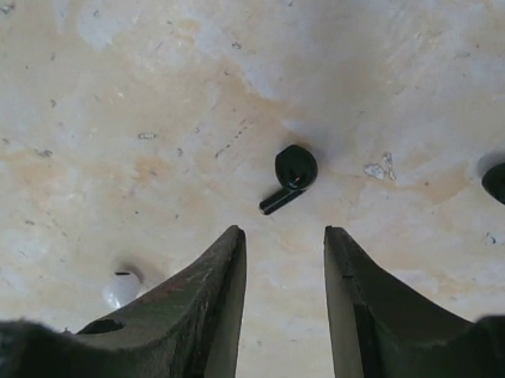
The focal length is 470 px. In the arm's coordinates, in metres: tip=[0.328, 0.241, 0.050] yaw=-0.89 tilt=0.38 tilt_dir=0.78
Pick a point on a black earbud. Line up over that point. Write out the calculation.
Black earbud: at (293, 175)
Spot straight below the gripper: (291, 189)
Gap right in the image ≈ 0.001 m
Gap up in the image ≈ 0.007 m
Image right, in the arm's axes = (cos(yaw), sin(yaw)) = (cos(-0.89), sin(-0.89)) = (0.629, -0.777)
Image up, in the arm's axes = (-sin(yaw), cos(yaw)) = (0.777, 0.629)
Move = gap right * image right + gap up * image up = 0.001 * (0.629, -0.777) + 0.007 * (0.777, 0.629) = (0.006, 0.004) m
New position = tip + move = (0.328, 0.241) + (0.006, 0.004) = (0.334, 0.245) m
Distance to move = sqrt(0.006^2 + 0.004^2) = 0.007 m
Lined up to begin with (within 0.02 m)? 0.007 < 0.02, so yes
